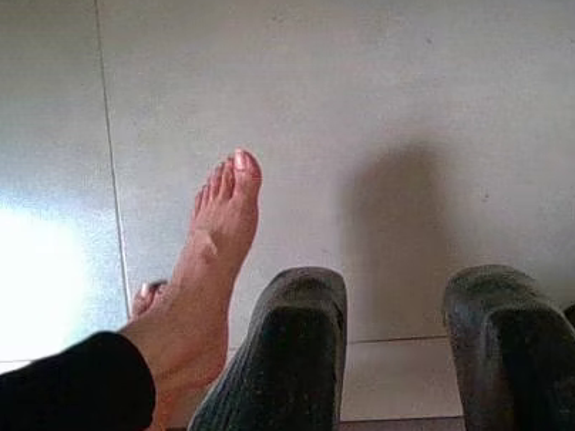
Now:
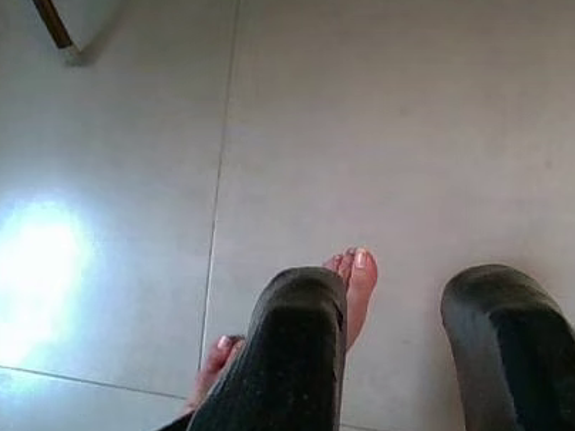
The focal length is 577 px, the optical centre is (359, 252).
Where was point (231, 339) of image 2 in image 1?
[153, 285]
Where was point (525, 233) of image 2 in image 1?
[419, 115]
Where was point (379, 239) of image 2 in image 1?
[277, 152]
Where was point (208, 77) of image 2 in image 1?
[75, 24]
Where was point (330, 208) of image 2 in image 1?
[224, 131]
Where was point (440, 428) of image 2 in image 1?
[374, 328]
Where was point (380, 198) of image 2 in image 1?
[271, 110]
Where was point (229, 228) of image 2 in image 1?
[129, 174]
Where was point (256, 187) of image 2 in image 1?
[147, 126]
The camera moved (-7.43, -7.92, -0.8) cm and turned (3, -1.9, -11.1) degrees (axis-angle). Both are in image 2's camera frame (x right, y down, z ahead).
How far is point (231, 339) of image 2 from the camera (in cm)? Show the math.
In image 1: (153, 285)
Lens distortion: small
Without the rotation = (153, 285) rotated by (-3, 1.9, 11.1) degrees = (168, 277)
Shift in x = 168 - 231 = -63 px
Pixels from centre = 168 - 359 = -191 px
Depth = (focal length * move right - pixels from centre * move ahead) / shift = (577 * (-7.43) - (-191) * (-0.8)) / (-63) = (-4287.11 - 152.8) / (-63) = -4439.91 / (-63) = 70.5 cm
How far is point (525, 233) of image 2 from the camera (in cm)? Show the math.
In image 1: (419, 115)
Lens distortion: small
Without the rotation = (419, 115) rotated by (-3, 1.9, 11.1) degrees = (460, 162)
Shift in y = 162 - 233 = -71 px
Pixels from centre = 162 - 252 = -90 px
Depth = (focal length * move down - pixels from centre * move ahead) / shift = (577 * (-7.92) - (-90) * (-0.8)) / (-71) = (-4569.84 - 72) / (-71) = -4641.84 / (-71) = 65.4 cm
